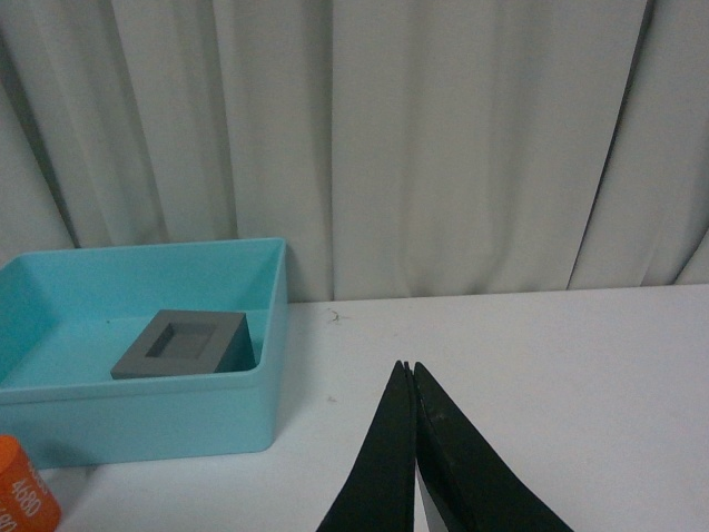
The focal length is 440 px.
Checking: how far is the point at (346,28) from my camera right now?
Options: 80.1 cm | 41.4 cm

41.4 cm

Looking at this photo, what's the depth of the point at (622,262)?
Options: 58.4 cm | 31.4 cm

58.4 cm

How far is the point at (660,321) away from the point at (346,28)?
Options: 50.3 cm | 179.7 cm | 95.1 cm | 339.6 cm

50.3 cm

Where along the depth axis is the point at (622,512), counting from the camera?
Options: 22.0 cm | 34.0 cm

34.0 cm

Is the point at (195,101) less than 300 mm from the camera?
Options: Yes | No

No

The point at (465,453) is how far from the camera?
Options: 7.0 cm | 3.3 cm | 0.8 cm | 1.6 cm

7.0 cm

